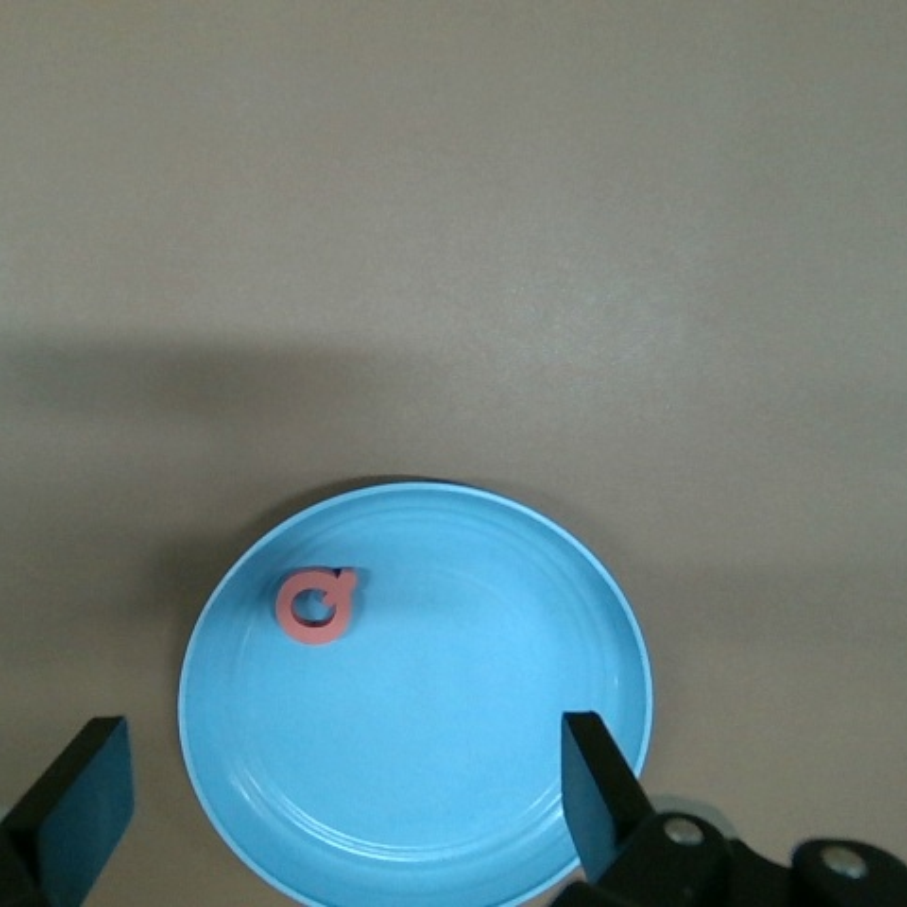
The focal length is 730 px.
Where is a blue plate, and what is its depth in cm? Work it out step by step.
Location: (376, 766)
Edge pixels: (180, 694), (650, 694)
Apparent size = 650 − 180 = 470 px
Real size ≈ 19.4 cm
Depth = focal length × real size / apparent size = 730 × 19.4 / 470 = 30.1 cm
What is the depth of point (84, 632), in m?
0.32
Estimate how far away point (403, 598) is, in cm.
31.6
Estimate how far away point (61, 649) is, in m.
0.32
